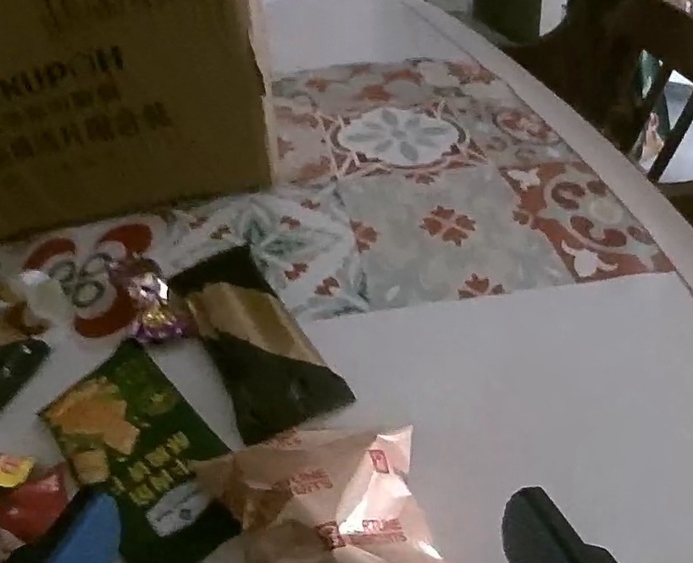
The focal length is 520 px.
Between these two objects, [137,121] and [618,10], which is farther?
[618,10]

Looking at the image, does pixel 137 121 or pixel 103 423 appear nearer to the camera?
pixel 103 423

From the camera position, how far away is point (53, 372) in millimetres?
187

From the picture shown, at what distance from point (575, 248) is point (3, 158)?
11.24 inches

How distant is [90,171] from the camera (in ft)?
0.79

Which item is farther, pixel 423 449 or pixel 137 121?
pixel 137 121

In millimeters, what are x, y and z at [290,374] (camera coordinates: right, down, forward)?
(-19, 31, 172)

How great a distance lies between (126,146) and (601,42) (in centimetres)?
55.5

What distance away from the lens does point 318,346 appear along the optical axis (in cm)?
19.3

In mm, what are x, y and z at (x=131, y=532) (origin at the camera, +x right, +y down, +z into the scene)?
(-62, 72, 129)

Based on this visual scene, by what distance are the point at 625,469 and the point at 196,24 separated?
0.24 meters

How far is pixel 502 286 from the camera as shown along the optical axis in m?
0.21

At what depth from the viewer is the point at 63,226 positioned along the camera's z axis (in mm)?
261

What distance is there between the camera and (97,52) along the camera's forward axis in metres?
0.20

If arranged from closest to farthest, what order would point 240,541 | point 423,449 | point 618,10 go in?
point 240,541
point 423,449
point 618,10

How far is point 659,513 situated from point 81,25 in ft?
0.95

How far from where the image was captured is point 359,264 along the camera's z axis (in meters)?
0.23

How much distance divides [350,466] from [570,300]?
12.9cm

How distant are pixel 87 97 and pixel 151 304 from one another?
0.350ft

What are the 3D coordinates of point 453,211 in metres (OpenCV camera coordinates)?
(0.053, -0.035, 0.253)

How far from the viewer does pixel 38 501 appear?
0.425 feet

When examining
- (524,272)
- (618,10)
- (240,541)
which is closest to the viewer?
(240,541)

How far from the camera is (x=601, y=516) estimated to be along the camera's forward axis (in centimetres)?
13.8
